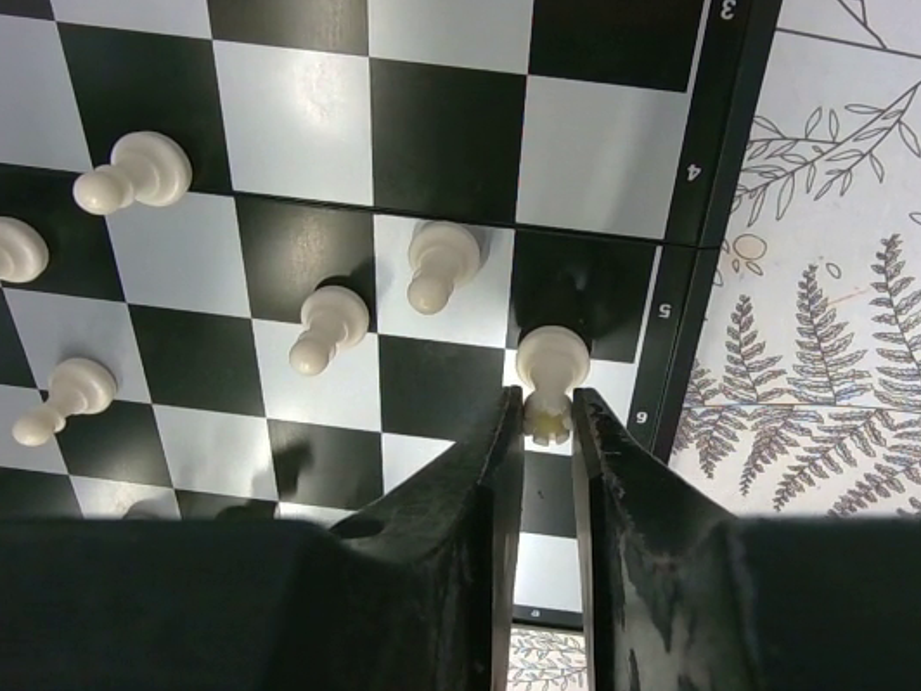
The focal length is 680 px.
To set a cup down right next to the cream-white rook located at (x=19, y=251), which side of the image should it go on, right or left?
left
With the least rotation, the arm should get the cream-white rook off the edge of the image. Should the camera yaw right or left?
right
